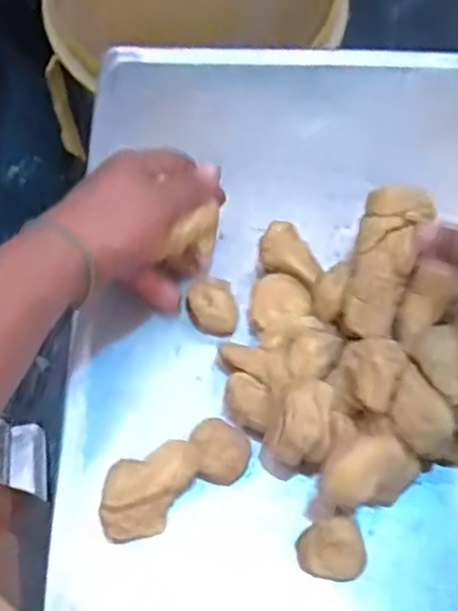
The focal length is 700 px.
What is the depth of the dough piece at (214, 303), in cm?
44.8
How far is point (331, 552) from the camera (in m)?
0.394
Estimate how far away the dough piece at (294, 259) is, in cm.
44.8
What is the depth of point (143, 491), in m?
0.390
